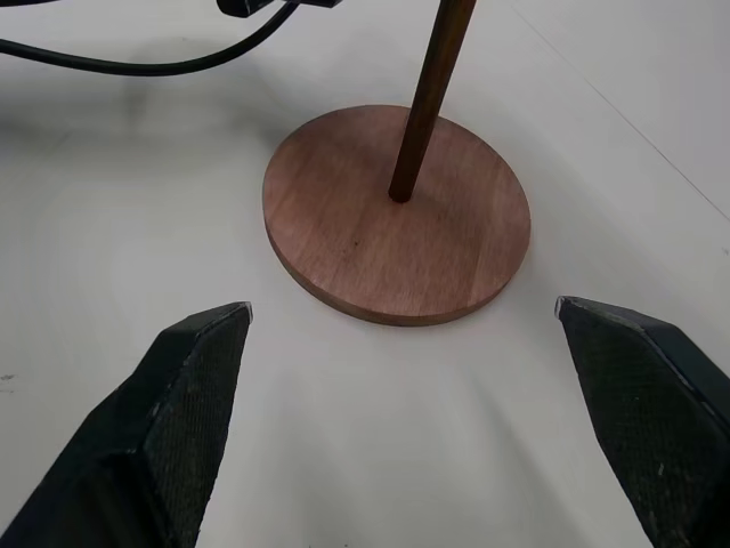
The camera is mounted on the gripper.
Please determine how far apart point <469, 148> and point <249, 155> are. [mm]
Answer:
126 mm.
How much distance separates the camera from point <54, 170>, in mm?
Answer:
233 mm.
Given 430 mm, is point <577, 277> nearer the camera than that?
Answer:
Yes.
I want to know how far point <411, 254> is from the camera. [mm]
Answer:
219 mm.
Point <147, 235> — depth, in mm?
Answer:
219 mm.
